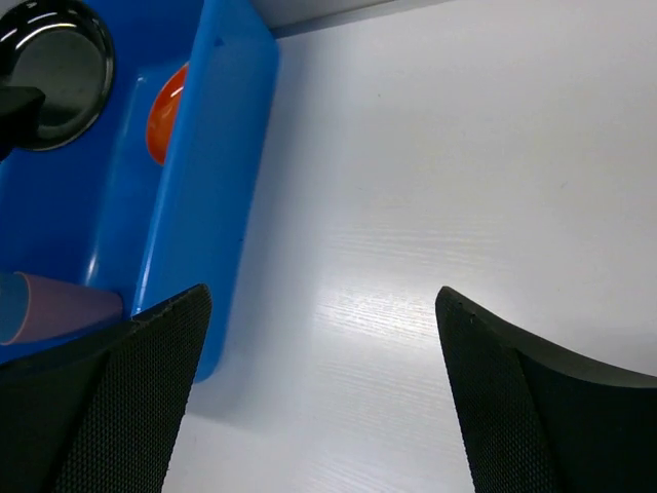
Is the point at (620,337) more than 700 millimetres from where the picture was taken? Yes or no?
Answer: no
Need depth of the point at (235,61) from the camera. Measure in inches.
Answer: About 17.0 inches from the camera.
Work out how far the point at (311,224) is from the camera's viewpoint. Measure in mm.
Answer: 455 millimetres from the camera.
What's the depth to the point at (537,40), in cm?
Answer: Roughly 37.8 centimetres from the viewpoint.
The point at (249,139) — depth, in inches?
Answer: Maybe 18.9 inches.
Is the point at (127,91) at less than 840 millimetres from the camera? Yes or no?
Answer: yes
